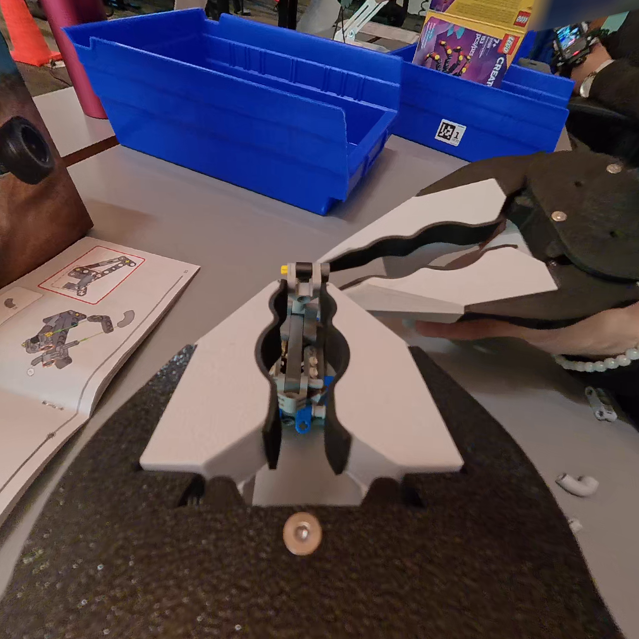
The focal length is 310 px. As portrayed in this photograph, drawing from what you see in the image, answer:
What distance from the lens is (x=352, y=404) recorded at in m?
0.08

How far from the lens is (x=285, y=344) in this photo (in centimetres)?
15.9

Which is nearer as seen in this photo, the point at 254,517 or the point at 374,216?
the point at 254,517

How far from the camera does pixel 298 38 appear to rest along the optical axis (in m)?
0.39

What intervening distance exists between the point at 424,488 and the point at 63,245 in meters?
0.30

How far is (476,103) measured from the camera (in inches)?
18.70

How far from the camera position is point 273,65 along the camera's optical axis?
414mm

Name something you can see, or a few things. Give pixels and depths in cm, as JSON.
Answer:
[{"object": "open instruction booklet", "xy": [54, 329], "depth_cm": 18.7}, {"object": "grey table", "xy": [214, 220], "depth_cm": 29.6}, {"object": "blue bin", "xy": [235, 128], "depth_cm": 28.6}]

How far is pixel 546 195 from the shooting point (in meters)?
0.15

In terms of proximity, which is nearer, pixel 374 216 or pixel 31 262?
pixel 31 262

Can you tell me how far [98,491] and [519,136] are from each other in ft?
2.04

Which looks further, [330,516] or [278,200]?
[278,200]

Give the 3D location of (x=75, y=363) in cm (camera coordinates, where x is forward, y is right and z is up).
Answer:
(17.6, -14.4, -2.6)

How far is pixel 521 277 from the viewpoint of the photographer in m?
0.14

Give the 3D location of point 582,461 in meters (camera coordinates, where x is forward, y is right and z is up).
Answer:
(0.201, 0.161, -0.088)

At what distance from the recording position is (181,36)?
15.28 inches

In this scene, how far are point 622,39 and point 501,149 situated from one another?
1.883 feet

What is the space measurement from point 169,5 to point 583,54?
16.314 ft
